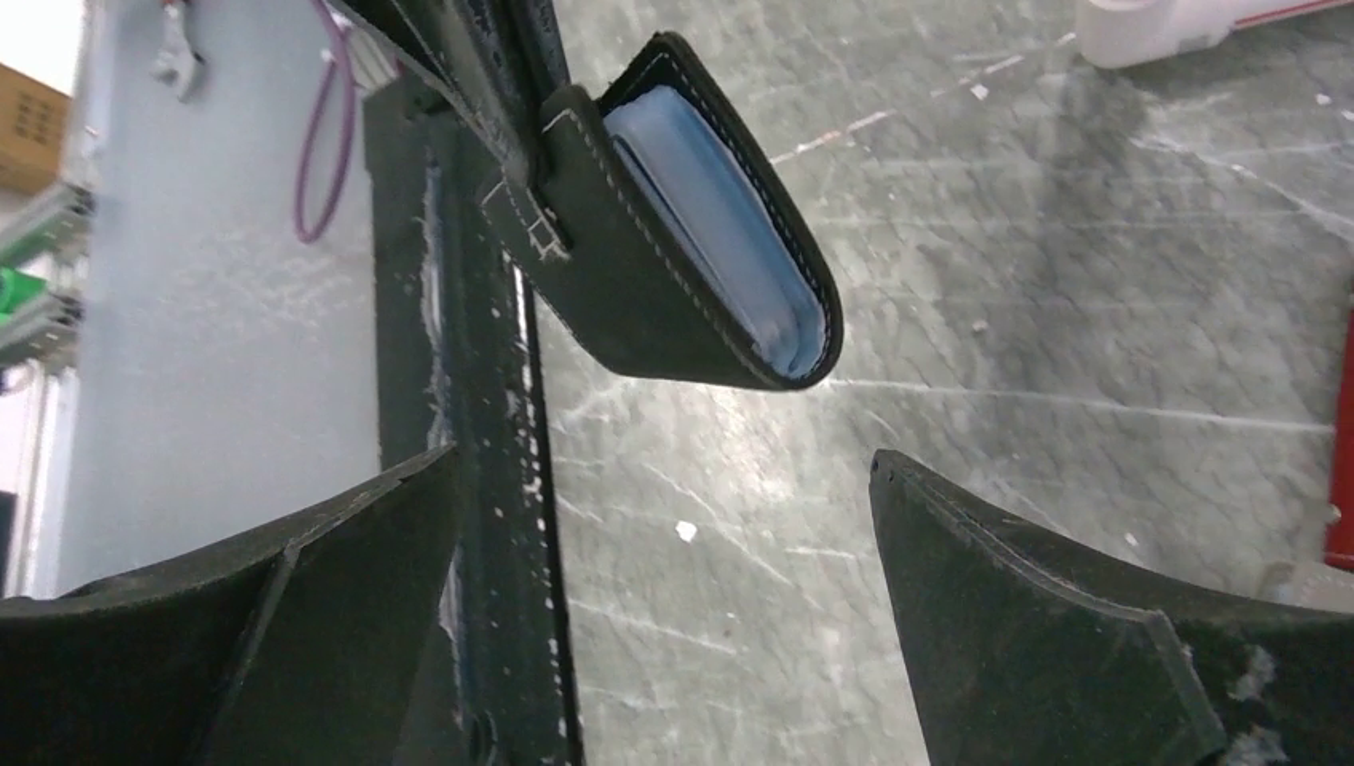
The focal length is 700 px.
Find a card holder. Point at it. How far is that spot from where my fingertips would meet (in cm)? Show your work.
Where the fingertips would meet: pixel (662, 467), depth ≈ 14.9 cm
Card holder: pixel (655, 238), depth ≈ 12.9 cm
Forward = object depth - fingertip depth = 12.9 - 14.9 = -2.0 cm
Right of the fingertips ≈ -0.1 cm
Down from the fingertips ≈ -4.5 cm
Distance = √(forward² + right² + down²) = √((-2.0)² + (-0.1)² + (-4.5)²) = 4.9 cm
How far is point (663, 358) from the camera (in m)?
0.158
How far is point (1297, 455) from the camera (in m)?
0.238
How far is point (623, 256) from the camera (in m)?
0.141
